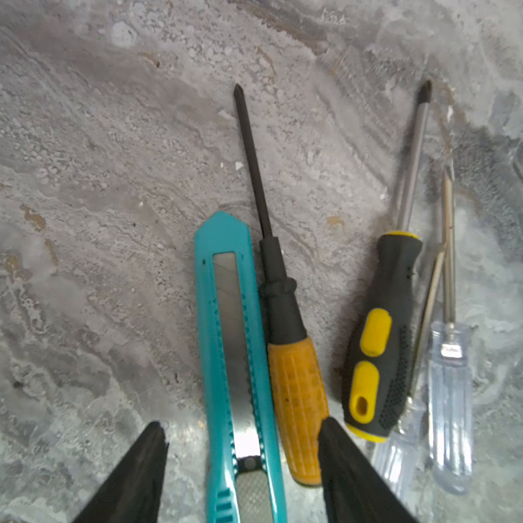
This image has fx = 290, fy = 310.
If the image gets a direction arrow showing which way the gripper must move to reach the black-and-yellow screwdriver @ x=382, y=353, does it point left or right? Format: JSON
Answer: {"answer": "right"}
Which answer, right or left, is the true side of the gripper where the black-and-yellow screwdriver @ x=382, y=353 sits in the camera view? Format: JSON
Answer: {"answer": "right"}
